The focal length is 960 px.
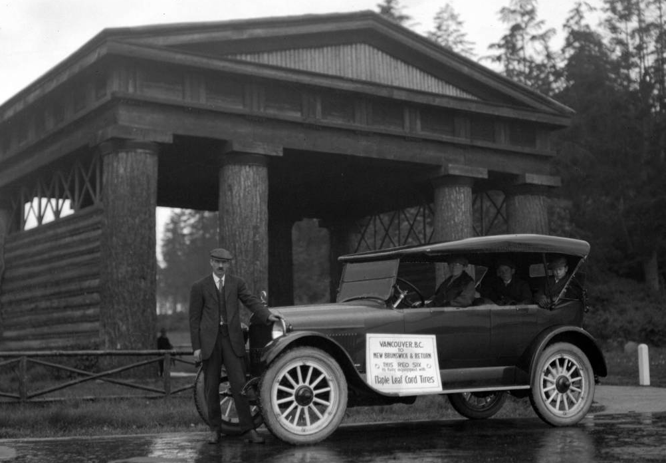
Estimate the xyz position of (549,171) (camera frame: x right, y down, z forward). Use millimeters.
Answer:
(5492, -1511, 24319)

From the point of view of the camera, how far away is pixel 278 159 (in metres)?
22.4

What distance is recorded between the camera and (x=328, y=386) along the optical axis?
29.8 feet

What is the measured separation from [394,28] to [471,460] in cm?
1535

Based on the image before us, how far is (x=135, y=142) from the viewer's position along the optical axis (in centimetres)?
1773

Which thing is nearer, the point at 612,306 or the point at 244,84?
the point at 244,84

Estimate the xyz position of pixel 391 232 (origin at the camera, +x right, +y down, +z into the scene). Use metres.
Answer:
(2.71, 0.05, 44.58)

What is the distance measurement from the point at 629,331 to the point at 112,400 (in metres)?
26.2

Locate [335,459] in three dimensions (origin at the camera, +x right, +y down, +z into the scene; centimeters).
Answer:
(2, 183, 769)

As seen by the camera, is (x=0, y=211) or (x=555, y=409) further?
(x=0, y=211)

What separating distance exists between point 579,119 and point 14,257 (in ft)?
97.4

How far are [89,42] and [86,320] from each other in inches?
220

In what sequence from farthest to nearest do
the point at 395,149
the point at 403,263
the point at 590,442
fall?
the point at 395,149, the point at 403,263, the point at 590,442

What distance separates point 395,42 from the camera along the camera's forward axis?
2156cm

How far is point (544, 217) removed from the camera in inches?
936

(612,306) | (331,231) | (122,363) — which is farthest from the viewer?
(612,306)

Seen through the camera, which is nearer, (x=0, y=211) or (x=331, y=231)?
(x=0, y=211)

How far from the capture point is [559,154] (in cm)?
4435

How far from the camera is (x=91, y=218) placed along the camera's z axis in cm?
1915

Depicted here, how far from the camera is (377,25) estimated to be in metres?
21.1

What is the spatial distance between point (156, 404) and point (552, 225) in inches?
1163

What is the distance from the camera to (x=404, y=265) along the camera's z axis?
33.7ft

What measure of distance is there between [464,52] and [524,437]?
51616mm
